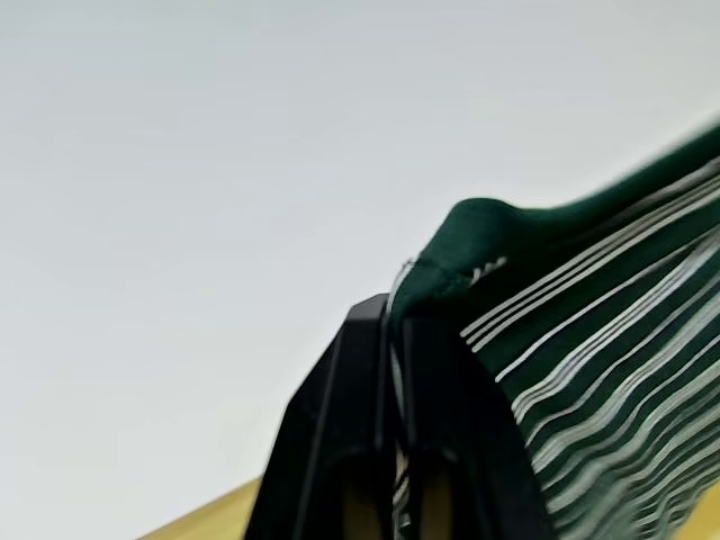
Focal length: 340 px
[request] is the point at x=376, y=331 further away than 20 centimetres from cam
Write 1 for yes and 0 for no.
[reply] 0
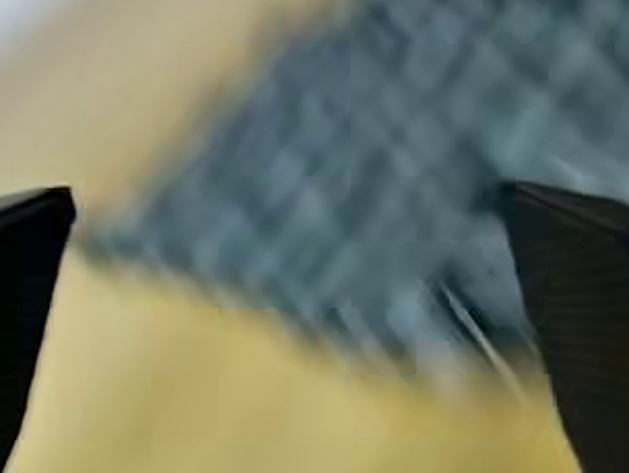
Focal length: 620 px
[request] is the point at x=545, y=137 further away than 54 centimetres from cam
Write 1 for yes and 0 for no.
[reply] 0
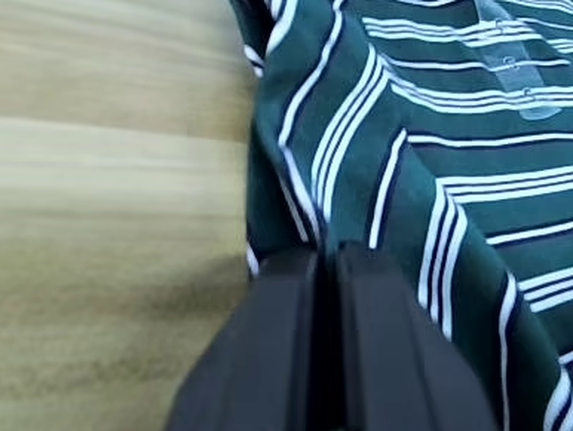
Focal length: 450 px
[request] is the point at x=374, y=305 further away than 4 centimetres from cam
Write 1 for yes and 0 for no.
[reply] 1
